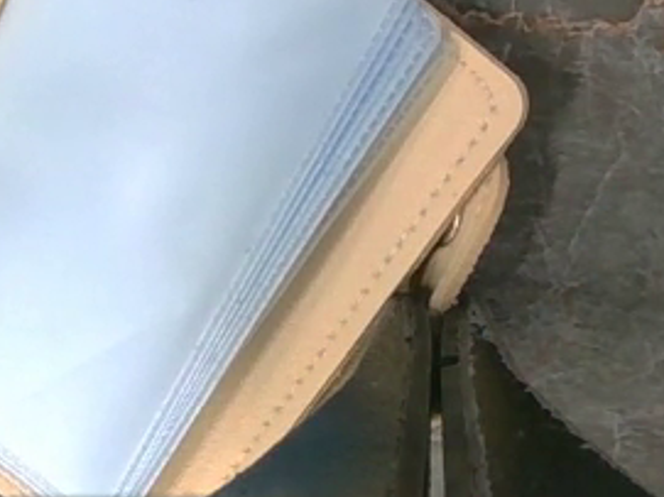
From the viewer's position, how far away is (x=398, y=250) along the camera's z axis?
13.6cm

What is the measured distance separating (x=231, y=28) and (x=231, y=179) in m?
0.020

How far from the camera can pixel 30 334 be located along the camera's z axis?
0.521 ft

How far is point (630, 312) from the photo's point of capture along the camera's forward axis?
0.147 meters

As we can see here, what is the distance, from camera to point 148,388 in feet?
0.501

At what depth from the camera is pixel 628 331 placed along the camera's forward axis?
5.81 inches

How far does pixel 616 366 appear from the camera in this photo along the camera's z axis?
0.489 ft

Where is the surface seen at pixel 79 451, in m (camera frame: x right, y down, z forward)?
(-0.036, 0.029, 0.160)

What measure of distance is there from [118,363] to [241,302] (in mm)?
22

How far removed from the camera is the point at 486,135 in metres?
0.130

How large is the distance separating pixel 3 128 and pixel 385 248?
5.8 cm

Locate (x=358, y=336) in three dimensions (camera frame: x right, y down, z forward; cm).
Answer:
(0.4, 1.2, 14.2)

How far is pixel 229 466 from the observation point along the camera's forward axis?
0.154 metres

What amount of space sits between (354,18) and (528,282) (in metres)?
0.046

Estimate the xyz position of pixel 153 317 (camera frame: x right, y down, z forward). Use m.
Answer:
(-0.024, 0.009, 0.150)

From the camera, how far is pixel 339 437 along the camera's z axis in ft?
0.310

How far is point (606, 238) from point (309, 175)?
43 mm
